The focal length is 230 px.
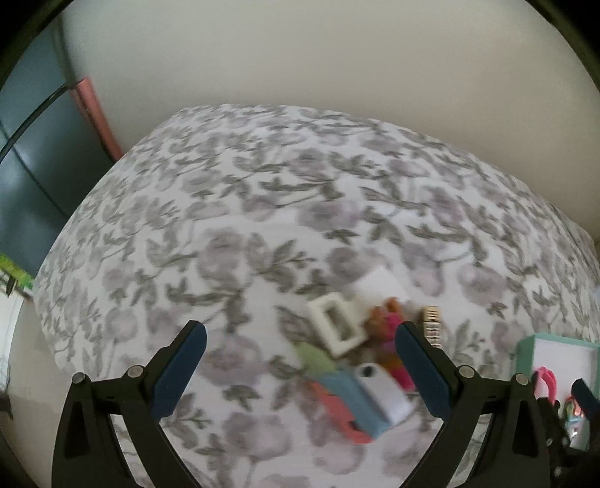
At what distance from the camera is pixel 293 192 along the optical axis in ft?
0.970

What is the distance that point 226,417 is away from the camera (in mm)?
167

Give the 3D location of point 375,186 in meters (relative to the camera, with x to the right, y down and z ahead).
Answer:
(0.104, -0.098, 0.290)

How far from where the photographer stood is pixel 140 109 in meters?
0.650

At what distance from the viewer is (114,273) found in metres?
0.257

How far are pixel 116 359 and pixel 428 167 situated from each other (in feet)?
1.702

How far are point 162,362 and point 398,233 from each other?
255mm

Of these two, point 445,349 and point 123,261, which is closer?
point 445,349

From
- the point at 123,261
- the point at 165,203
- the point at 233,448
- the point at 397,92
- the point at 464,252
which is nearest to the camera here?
the point at 233,448

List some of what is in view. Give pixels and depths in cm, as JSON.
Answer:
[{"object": "flowered bed", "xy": [263, 210], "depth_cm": 27.2}]

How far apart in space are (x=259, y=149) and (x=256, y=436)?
0.398 metres

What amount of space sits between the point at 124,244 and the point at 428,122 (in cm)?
59.2

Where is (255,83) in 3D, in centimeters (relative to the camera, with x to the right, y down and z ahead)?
(-10.9, -43.1, 44.5)

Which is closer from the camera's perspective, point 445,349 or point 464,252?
point 445,349

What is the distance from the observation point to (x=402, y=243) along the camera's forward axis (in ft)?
0.797

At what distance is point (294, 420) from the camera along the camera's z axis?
0.540 feet

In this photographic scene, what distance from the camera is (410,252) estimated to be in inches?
9.31

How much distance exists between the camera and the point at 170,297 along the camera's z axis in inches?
9.13
